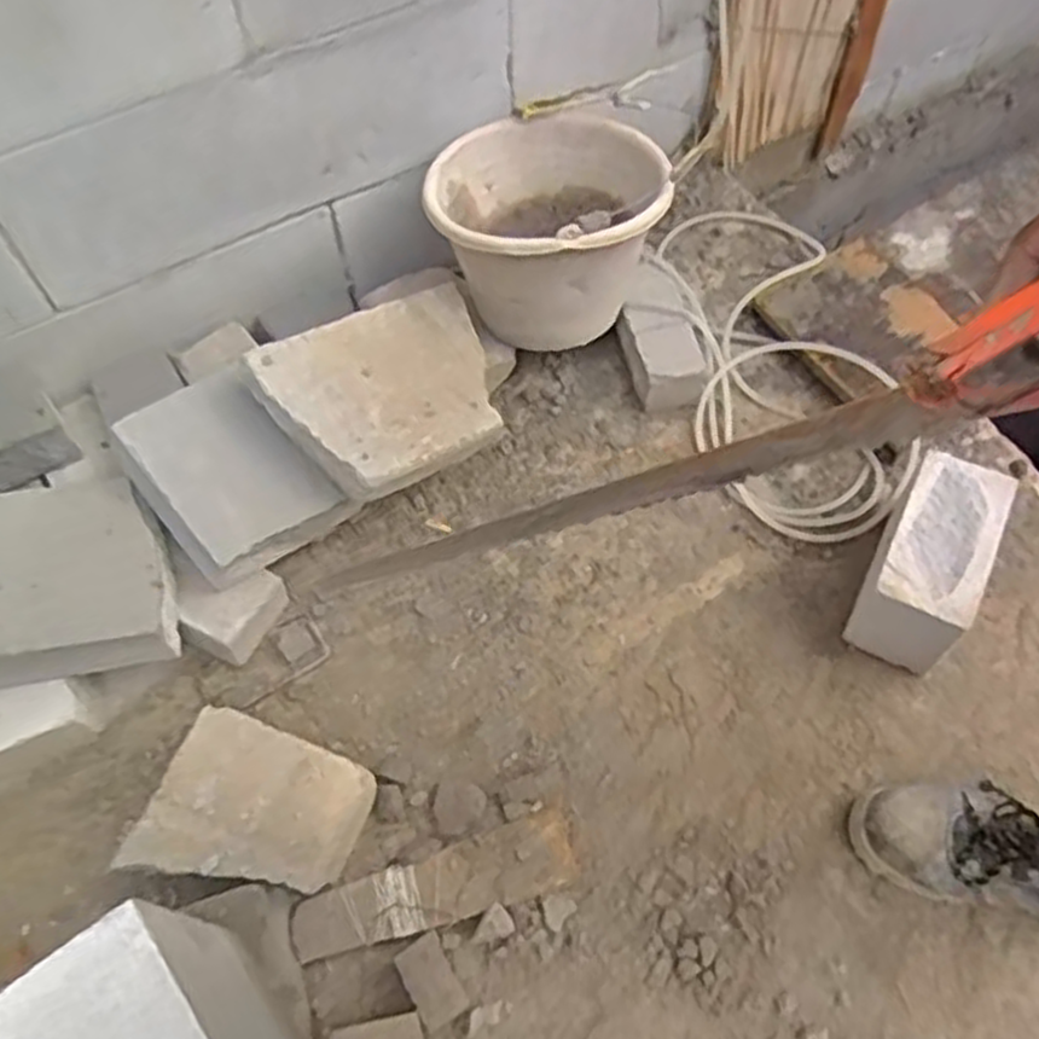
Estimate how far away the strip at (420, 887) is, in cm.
91.6
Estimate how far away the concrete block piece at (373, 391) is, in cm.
106.2
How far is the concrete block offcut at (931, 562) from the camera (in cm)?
102.2
